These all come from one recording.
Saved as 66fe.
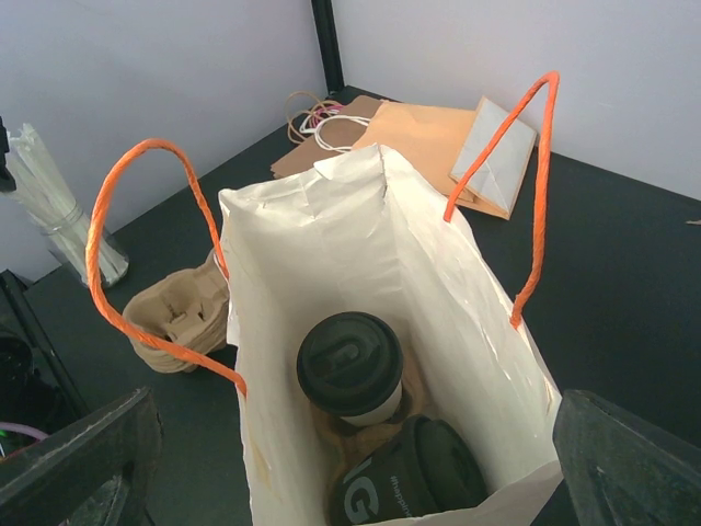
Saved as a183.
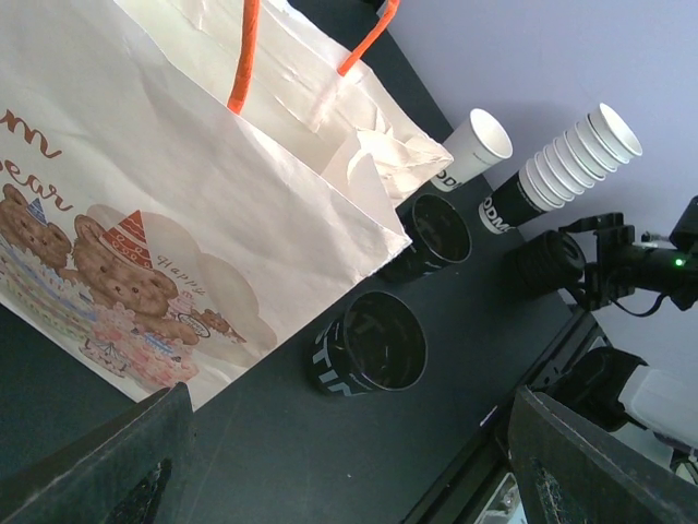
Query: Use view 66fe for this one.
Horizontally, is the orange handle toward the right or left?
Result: right
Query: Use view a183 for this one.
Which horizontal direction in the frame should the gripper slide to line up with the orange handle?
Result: left
